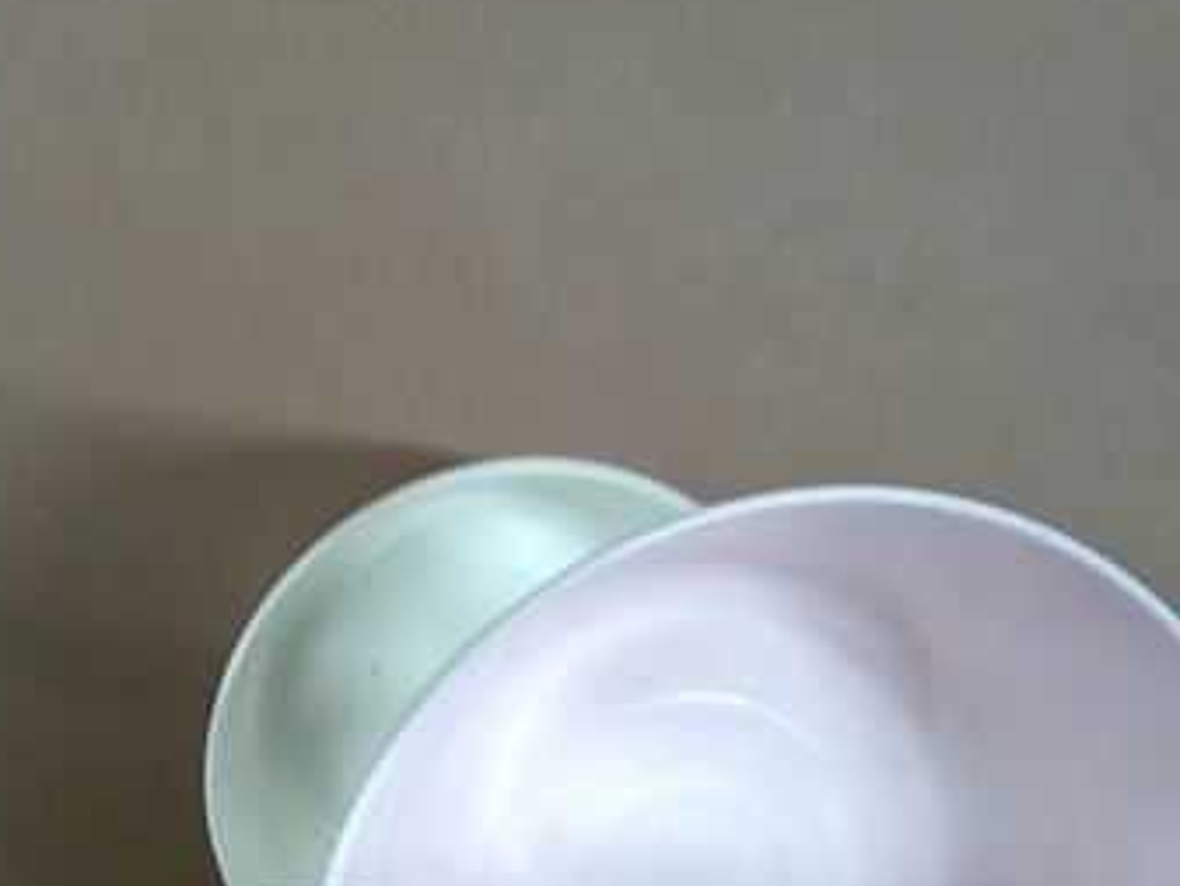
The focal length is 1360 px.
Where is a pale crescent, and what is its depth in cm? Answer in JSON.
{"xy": [369, 667], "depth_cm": 27.6}
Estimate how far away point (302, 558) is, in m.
0.27
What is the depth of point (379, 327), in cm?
28.1
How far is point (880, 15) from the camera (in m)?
0.29
